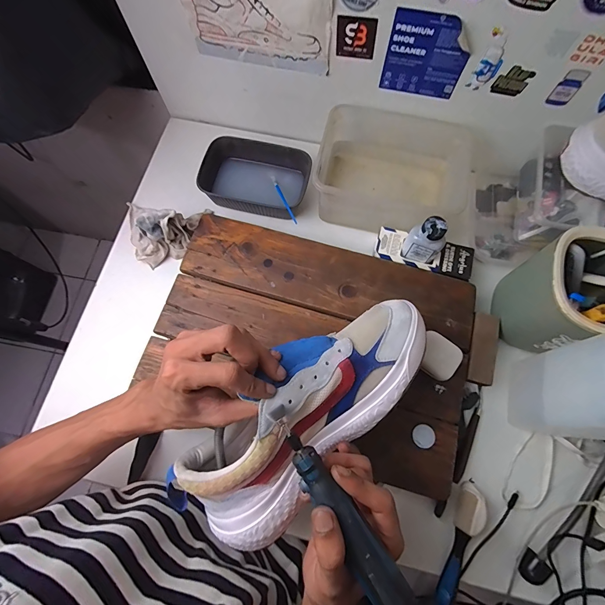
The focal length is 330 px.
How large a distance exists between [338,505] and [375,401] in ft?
0.323

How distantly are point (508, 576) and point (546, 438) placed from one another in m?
0.171

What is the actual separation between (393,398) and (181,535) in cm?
25.5

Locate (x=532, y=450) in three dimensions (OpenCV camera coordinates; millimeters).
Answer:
(303, 196, 432)

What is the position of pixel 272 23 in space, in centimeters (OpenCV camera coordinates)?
(-3.8, -35.4, 41.6)

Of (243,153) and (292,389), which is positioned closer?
(292,389)

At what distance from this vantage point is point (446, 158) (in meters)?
0.527

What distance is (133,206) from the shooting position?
0.547m

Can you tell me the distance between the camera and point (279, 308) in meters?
0.453

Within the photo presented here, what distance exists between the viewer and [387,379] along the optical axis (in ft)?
1.049

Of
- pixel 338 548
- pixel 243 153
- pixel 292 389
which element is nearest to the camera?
pixel 338 548

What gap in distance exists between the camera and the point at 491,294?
489mm

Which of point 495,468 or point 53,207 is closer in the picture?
point 495,468

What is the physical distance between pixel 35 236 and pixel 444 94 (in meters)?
1.599

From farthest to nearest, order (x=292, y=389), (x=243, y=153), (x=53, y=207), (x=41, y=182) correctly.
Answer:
(x=53, y=207) → (x=41, y=182) → (x=243, y=153) → (x=292, y=389)

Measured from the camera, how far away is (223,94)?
54.1cm

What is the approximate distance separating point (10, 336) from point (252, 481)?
1553 mm

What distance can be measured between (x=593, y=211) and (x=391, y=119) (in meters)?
0.309

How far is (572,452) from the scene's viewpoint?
42.9 centimetres

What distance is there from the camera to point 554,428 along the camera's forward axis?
0.429 meters

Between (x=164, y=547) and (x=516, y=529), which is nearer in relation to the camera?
(x=164, y=547)

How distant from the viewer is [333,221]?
0.510 meters

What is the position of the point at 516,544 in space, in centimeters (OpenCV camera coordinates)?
(26.0, 29.3, 39.8)
